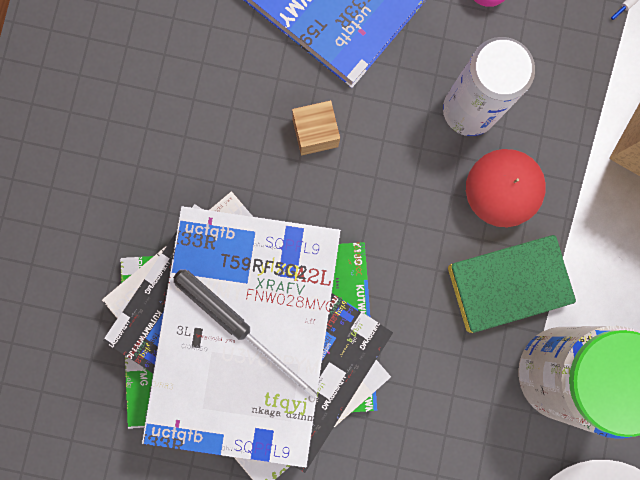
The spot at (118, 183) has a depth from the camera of 789mm.
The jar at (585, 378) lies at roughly 630mm from the camera.
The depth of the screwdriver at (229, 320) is 682mm.
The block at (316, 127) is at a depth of 764mm.
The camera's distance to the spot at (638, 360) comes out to 633mm.
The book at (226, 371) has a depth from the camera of 693mm.
